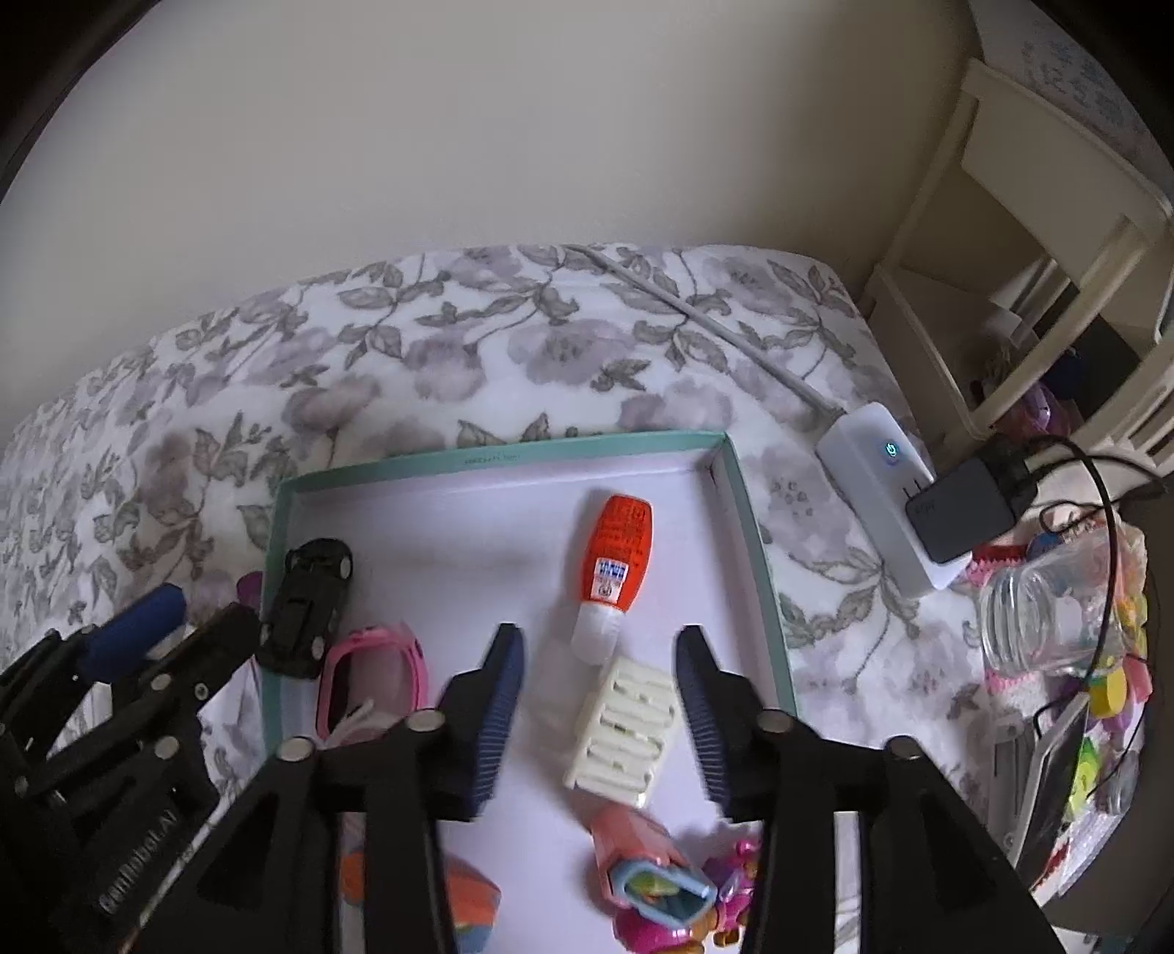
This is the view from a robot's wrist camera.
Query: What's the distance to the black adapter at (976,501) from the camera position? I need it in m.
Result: Estimated at 0.152 meters.
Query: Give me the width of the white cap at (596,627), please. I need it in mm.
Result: Around 19 millimeters across.
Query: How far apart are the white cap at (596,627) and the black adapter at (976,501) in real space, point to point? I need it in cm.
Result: I'd say 18.4 centimeters.
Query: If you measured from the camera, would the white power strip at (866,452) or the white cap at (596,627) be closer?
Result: The white cap, by the look of it.
